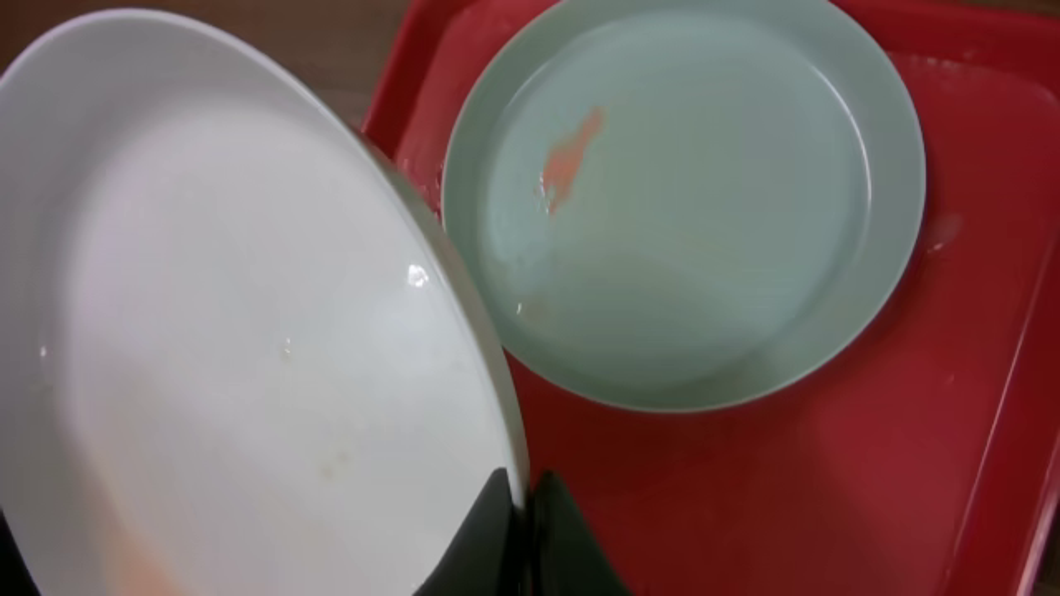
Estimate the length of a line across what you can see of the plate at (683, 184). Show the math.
Real size ≈ 18.5 cm
Edge pixels: (443, 205), (923, 205)
Size in the image = 923 − 443 = 480 px
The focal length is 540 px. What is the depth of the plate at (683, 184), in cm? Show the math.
Distance = focal length × real size ÷ size in the image = 540 × 18.5 ÷ 480 = 20.8 cm
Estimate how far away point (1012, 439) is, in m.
0.186
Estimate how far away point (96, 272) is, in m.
0.138
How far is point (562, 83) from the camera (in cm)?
24.4
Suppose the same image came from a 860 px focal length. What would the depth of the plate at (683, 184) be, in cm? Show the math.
Distance = focal length × real size ÷ size in the image = 860 × 18.5 ÷ 480 = 33.1 cm
